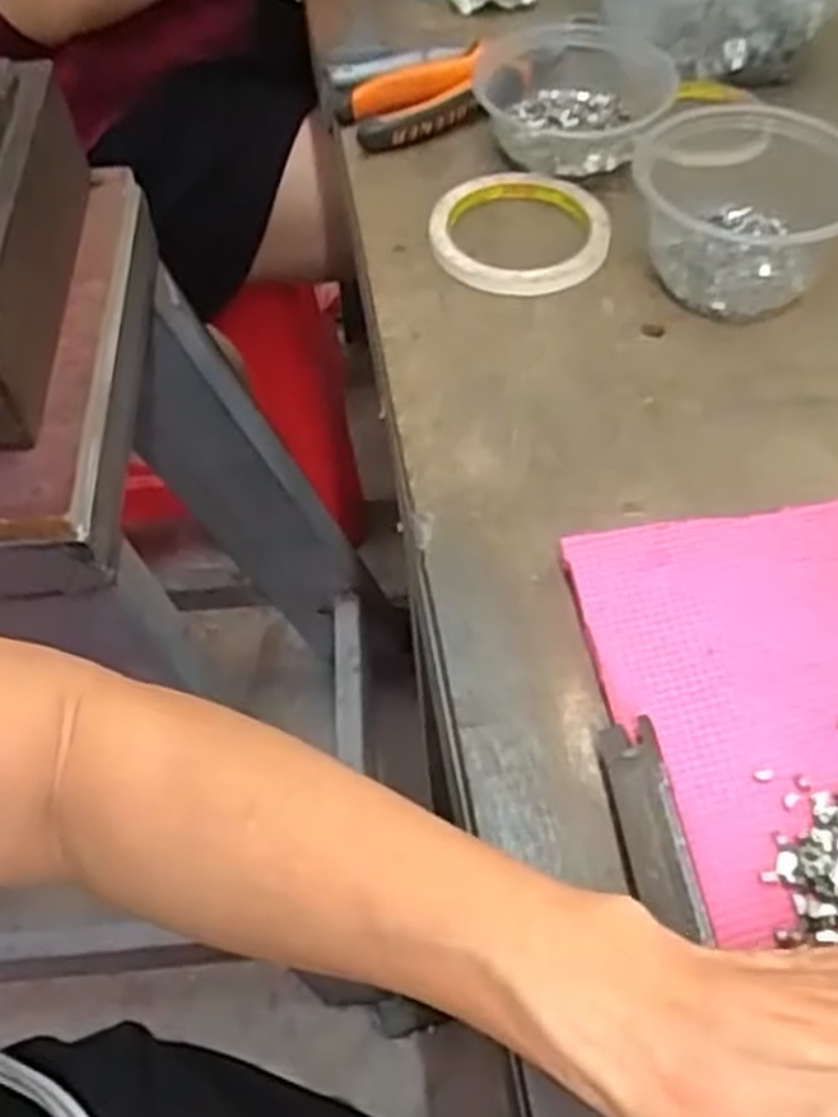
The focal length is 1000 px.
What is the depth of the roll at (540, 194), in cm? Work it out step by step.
Endpoints: (427, 235), (611, 235)
True size: about 10.2 cm
Apparent size = 611 - 427 = 184 px
Depth = focal length * true size / apparent size = 1000 * 10.2 / 184 = 55.4 cm
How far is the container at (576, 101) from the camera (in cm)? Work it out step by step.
Endpoints: (474, 92), (677, 92)
True size: about 12.1 cm
Apparent size = 677 - 474 = 203 px
Depth = focal length * true size / apparent size = 1000 * 12.1 / 203 = 59.6 cm
